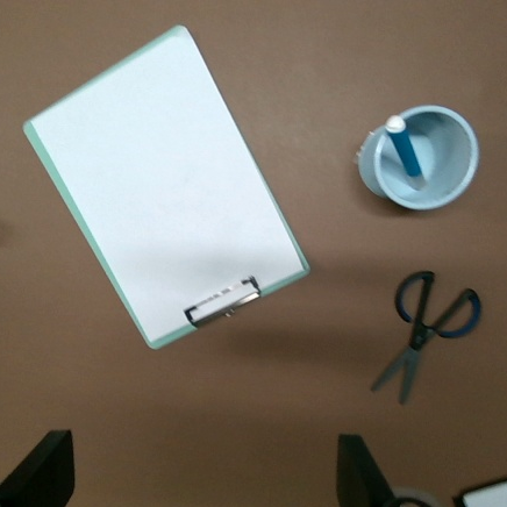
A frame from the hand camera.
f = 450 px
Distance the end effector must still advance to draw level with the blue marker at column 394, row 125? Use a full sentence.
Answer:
In the pointing direction, the distance still to close between the jaws and the blue marker at column 394, row 125 is 231 mm.
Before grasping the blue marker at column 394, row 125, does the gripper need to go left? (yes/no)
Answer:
no
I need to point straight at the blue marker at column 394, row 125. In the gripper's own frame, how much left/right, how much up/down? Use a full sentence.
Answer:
To center the blue marker at column 394, row 125 on the tool axis, the gripper moves 144 mm to the right and 165 mm up.
